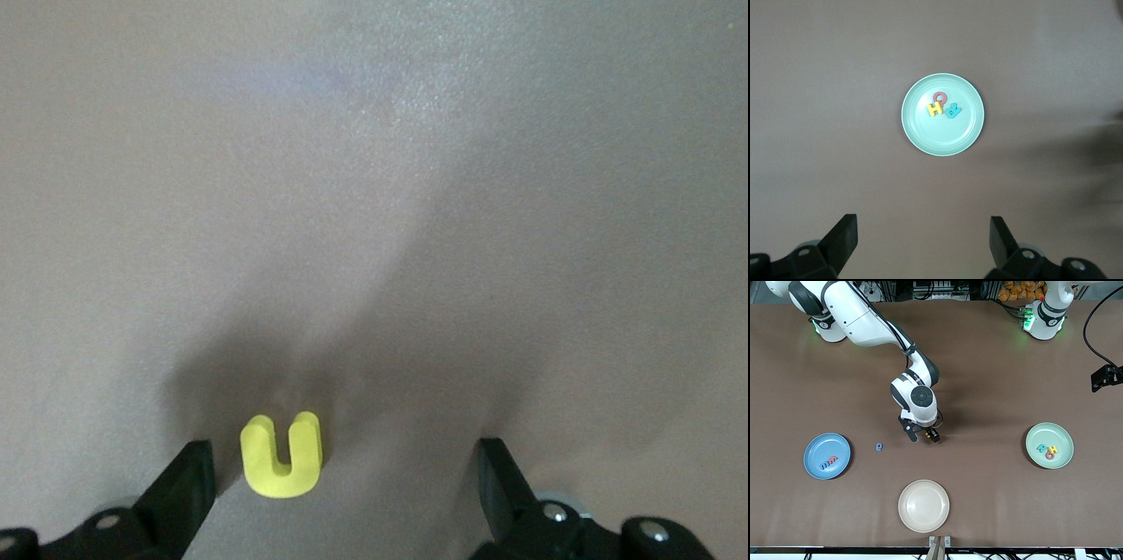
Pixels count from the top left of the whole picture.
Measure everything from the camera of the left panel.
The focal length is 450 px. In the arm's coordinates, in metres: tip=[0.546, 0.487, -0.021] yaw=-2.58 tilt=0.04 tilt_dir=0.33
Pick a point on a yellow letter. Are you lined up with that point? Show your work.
Yellow letter: at (281, 481)
Where the gripper would land: (346, 445)
Error right in the picture ≈ -0.018 m
Error up in the picture ≈ 0.002 m
Picture right, in the arm's axes = (cos(yaw), sin(yaw)) = (cos(-2.58), sin(-2.58)) = (-0.846, -0.533)
Picture up, in the arm's axes = (-sin(yaw), cos(yaw)) = (0.533, -0.846)
Move = error right × picture right + error up × picture up = -0.018 × (-0.846, -0.533) + 0.002 × (0.533, -0.846) = (0.016, 0.008) m
Target = tip + move = (0.546, 0.487) + (0.016, 0.008) = (0.562, 0.495) m
Length of the move = √(0.016² + 0.008²) = 0.018 m
Lined up (within 0.02 m)? 0.018 < 0.02, so yes
